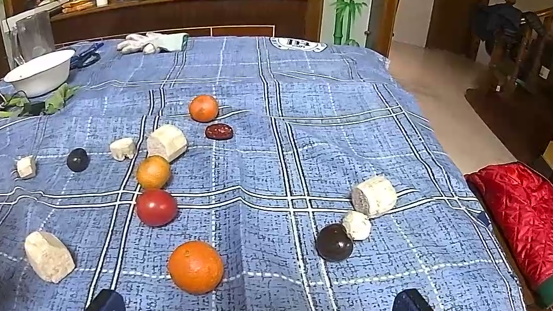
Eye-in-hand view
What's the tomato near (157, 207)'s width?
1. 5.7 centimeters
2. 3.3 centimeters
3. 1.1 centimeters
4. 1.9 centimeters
2
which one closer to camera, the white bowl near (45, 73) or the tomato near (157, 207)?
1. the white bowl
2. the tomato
2
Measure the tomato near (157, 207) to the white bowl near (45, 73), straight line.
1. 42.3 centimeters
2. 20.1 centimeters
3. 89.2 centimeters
1
